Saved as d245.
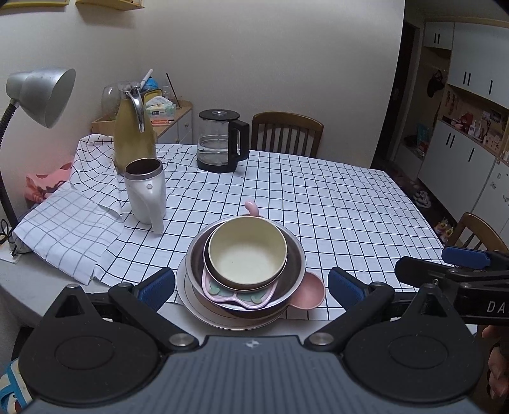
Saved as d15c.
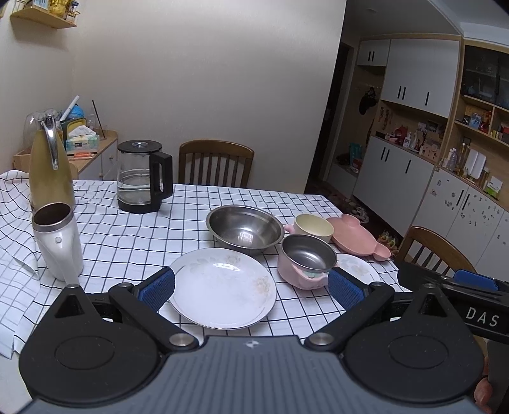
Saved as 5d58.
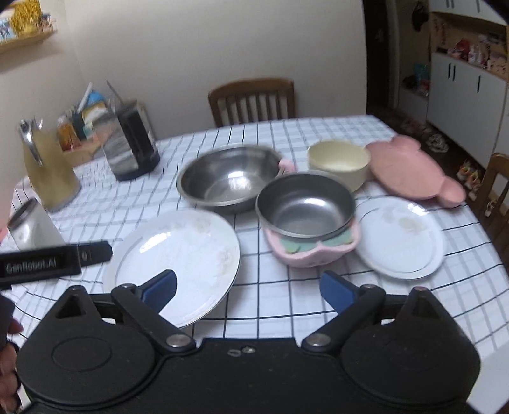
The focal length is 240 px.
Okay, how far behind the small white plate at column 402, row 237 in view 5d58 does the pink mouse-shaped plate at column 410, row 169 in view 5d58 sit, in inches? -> 4.2
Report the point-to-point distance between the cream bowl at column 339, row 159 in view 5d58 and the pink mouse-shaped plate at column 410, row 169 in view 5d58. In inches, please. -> 6.4
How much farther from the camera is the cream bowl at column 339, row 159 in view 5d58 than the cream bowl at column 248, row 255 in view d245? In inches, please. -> 2.5
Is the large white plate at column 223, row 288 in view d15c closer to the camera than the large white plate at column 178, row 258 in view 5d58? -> No.
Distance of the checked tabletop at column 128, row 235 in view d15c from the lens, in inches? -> 20.2
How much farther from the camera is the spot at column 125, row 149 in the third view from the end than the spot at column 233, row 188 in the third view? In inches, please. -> 7.3
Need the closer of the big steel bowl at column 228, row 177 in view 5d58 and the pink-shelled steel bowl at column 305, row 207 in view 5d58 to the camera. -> pink-shelled steel bowl
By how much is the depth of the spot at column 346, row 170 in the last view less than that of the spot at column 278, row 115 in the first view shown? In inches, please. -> 40.3
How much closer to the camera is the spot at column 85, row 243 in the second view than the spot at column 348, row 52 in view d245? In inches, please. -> 26.6
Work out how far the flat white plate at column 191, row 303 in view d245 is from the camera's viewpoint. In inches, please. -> 13.8
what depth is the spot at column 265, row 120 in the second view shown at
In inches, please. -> 54.8
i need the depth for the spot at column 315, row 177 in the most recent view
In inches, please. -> 12.5
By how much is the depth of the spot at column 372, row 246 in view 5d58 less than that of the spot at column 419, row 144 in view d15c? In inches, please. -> 71.0
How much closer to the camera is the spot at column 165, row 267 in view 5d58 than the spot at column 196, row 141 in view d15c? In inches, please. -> 38.3
